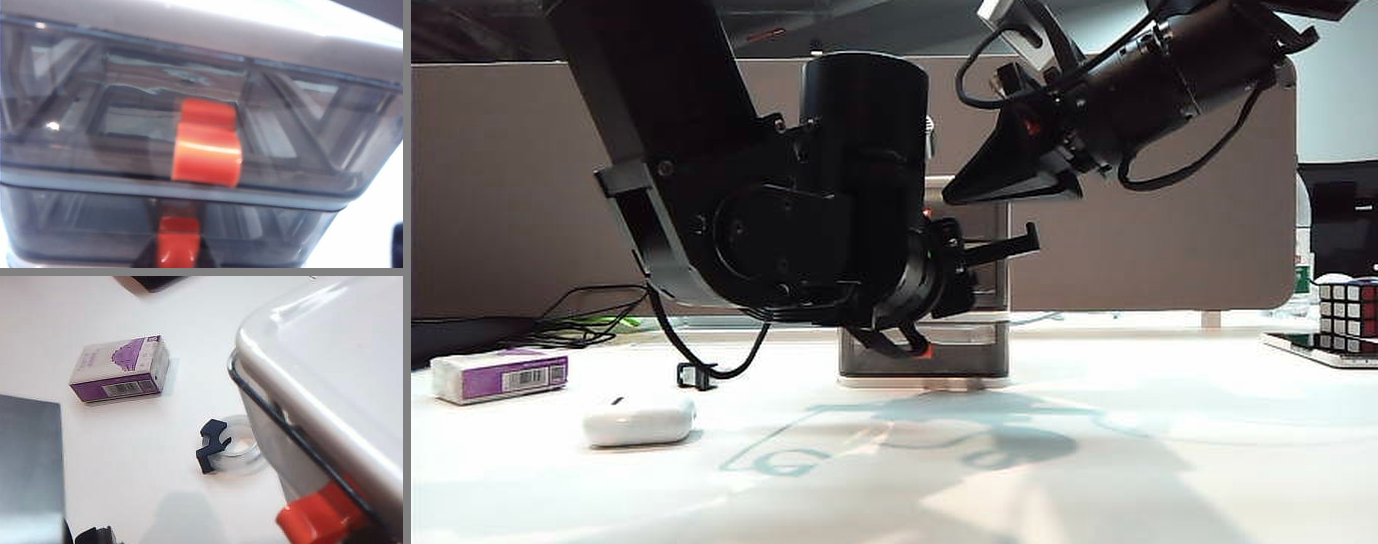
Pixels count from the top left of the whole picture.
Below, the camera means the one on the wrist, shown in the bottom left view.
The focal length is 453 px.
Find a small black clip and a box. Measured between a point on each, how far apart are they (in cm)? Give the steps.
Small black clip: pixel (212, 444), depth: about 32.1 cm
Box: pixel (120, 369), depth: about 38.5 cm
Difference in the image plane: about 10.8 cm
Depth difference = 38.5 - 32.1 = 6.4 cm
Straight-line distance = sqrt(difference in the image plane^2 + depth difference^2) = sqrt(10.8^2 + 6.4^2) = 12.6 cm
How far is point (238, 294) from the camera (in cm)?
48.5
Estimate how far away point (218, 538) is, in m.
0.291
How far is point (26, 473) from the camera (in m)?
0.084
